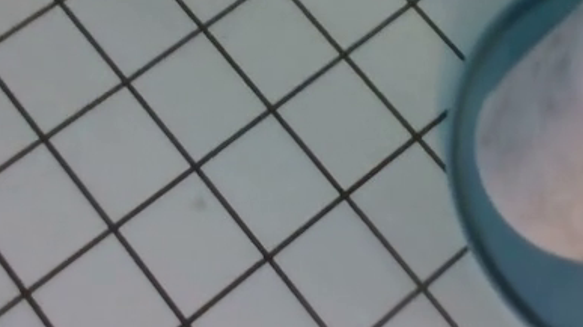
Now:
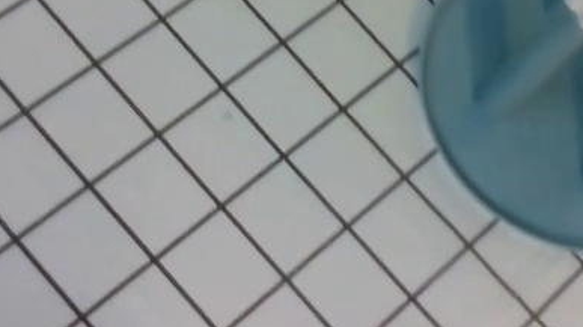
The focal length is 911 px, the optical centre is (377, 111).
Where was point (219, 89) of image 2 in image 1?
[191, 170]
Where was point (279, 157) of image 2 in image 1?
[262, 259]
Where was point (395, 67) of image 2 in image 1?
[412, 140]
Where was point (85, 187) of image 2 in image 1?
[21, 296]
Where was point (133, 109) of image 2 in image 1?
[85, 196]
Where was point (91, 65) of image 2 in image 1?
[38, 141]
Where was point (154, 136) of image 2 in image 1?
[108, 230]
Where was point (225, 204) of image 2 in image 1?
[190, 321]
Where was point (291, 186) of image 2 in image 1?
[275, 297]
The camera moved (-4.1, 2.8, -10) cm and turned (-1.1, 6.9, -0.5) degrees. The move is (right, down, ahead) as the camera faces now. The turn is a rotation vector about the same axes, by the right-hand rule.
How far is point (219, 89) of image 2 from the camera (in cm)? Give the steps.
In image 1: (191, 170)
Lens distortion: small
With the camera's turn undone = (191, 170) rotated by (1.1, -6.9, 0.5) degrees = (73, 152)
Shift in x = 73 − 219 = -146 px
Pixels from centre = 73 − 377 = -304 px
Depth = (focal length × move right − pixels from centre × move ahead) ÷ shift = (911 × (-4.1) − (-304) × (-10)) ÷ (-146) = (-3735.1 − 3040) ÷ (-146) = -6775.1 ÷ (-146) = 46.4 cm
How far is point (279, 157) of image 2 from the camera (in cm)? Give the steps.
In image 1: (262, 259)
Lens distortion: small
With the camera's turn undone = (262, 259) rotated by (1.1, -6.9, 0.5) degrees = (148, 243)
Shift in x = 148 − 279 = -131 px
Pixels from centre = 148 − 377 = -229 px
Depth = (focal length × move right − pixels from centre × move ahead) ÷ shift = (911 × (-4.1) − (-229) × (-10)) ÷ (-131) = (-3735.1 − 2290) ÷ (-131) = -6025.1 ÷ (-131) = 46.0 cm
